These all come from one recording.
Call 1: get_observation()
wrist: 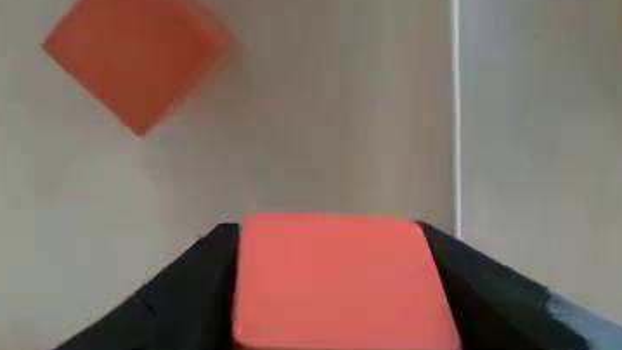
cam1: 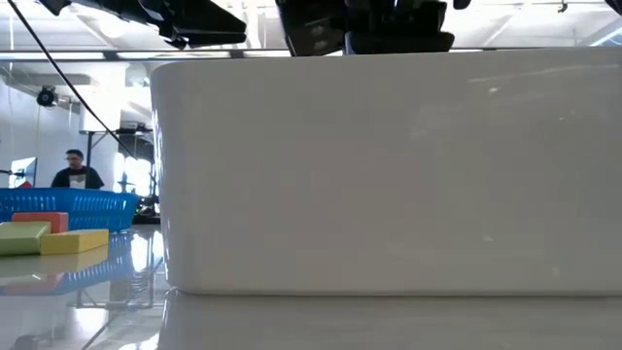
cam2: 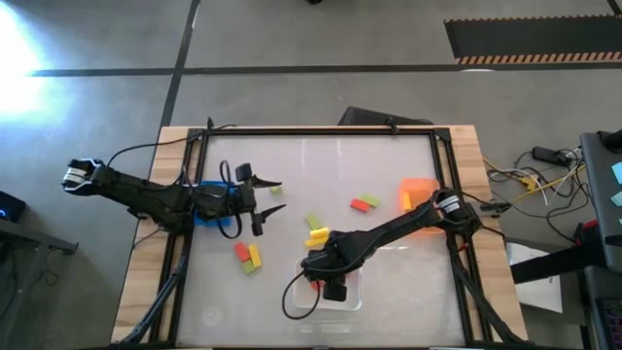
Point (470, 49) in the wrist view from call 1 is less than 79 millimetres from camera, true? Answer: nope
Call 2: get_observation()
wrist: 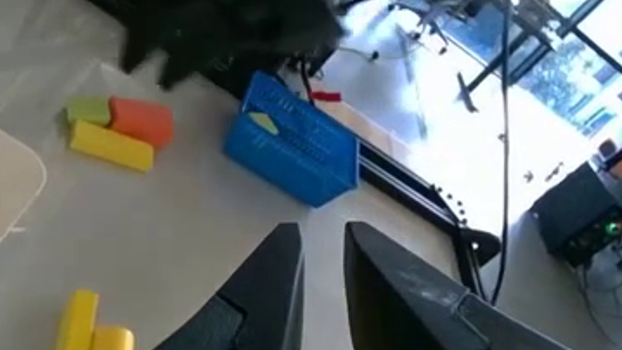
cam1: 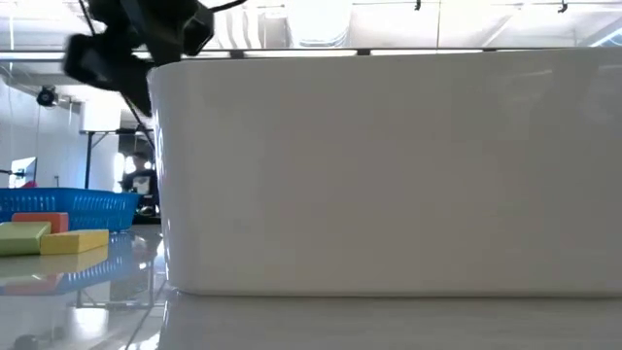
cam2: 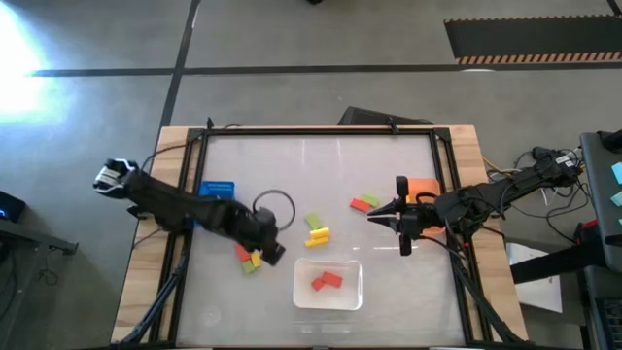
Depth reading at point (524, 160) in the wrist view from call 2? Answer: 3968 millimetres
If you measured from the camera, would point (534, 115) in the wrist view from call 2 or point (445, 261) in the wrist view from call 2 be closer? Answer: point (445, 261) in the wrist view from call 2
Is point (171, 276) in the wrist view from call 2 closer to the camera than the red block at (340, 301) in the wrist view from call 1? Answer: nope
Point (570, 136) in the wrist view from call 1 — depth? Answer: 161 millimetres
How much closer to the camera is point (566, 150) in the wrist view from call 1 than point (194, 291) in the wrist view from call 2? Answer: 282 millimetres
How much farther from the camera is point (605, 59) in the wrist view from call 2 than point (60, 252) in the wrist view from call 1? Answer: 4089 millimetres
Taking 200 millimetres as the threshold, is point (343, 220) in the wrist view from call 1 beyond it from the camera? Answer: nope
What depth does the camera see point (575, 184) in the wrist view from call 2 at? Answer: 3555 millimetres
